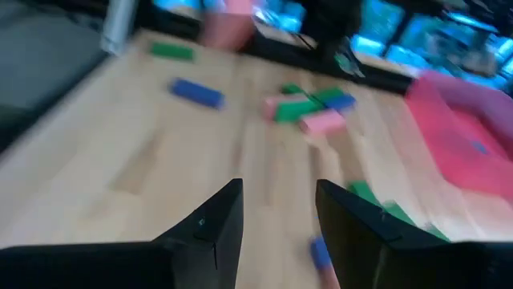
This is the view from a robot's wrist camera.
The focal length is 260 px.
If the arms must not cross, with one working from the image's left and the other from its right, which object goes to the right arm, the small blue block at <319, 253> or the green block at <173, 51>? the small blue block
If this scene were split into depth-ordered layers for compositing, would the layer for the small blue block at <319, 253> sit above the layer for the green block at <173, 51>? yes
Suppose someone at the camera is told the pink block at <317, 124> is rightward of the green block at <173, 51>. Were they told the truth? yes
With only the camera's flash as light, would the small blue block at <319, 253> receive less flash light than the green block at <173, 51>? no
